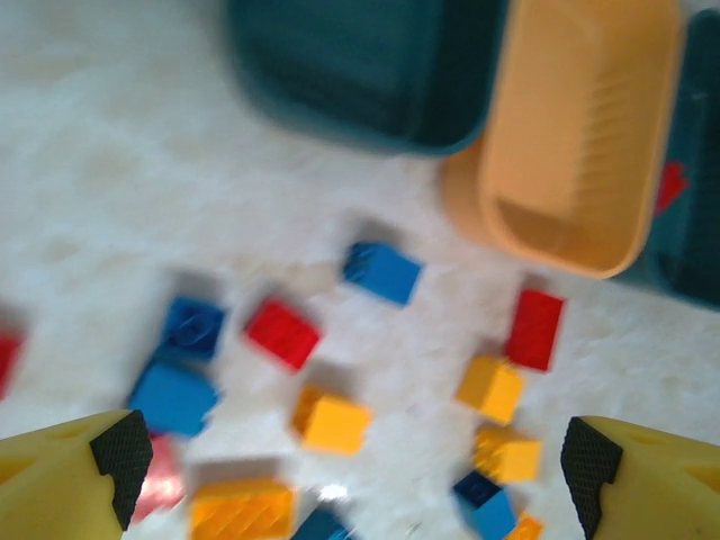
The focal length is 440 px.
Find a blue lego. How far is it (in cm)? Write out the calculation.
Position in the image: (378, 269)
Edge pixels: (348, 253), (414, 285)
Size in pixels = √((414 - 348)² + (285 - 253)²) = 73 px
Physical size ≈ 4.9 cm
Distance = focal length · physical size / size in pixels = 440 · 4.9 / 73 = 29.5 cm
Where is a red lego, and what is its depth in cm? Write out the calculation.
Position in the image: (538, 312)
Edge pixels: (525, 366), (544, 293)
Size in pixels = √((544 - 525)² + (366 - 293)²) = 75 px
Physical size ≈ 6.1 cm
Distance = focal length · physical size / size in pixels = 440 · 6.1 / 75 = 35.8 cm
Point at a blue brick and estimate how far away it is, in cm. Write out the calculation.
Position in the image: (173, 396)
Edge pixels: (137, 382), (204, 417)
Size in pixels = √((204 - 137)² + (417 - 382)²) = 76 px
Physical size ≈ 4.0 cm
Distance = focal length · physical size / size in pixels = 440 · 4.0 / 76 = 23.2 cm
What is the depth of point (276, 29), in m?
0.28
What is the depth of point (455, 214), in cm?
31.9
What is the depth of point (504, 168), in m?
0.36
